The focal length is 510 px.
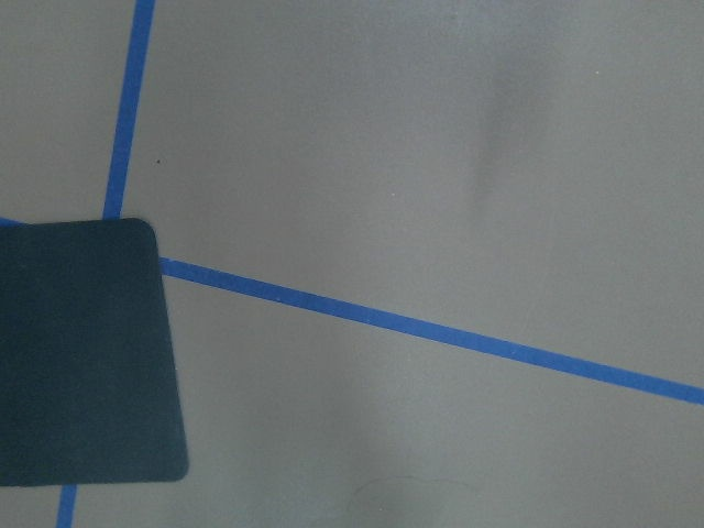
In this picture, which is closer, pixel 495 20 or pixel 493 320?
pixel 495 20

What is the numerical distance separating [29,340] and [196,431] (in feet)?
0.367

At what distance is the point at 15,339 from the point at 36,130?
0.402 feet

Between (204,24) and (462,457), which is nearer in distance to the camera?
(204,24)

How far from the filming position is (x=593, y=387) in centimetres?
29.8

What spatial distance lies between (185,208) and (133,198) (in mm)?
29

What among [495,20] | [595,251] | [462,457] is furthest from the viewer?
[462,457]

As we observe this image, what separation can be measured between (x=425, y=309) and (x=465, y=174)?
0.259 feet

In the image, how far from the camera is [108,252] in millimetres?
287

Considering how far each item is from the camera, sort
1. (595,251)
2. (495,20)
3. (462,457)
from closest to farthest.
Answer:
(495,20)
(595,251)
(462,457)

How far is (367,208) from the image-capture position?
280 millimetres

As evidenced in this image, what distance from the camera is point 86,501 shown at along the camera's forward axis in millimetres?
322

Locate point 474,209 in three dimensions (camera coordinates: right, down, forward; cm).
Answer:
(6.7, -2.9, 27.9)

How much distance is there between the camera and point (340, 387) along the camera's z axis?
0.302m

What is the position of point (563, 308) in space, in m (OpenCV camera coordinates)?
(0.120, 0.026, 0.289)

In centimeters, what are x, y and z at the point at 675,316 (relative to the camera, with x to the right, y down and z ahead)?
(18.4, 3.1, 28.8)

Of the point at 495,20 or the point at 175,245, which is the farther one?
the point at 175,245

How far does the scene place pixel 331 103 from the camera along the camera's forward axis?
0.269 m

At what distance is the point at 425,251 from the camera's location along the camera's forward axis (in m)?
0.284

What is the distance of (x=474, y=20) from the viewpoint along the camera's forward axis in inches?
10.20

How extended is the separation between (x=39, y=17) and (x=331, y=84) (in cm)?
15.7

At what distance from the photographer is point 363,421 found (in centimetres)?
30.6

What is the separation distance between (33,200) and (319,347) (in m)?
0.181
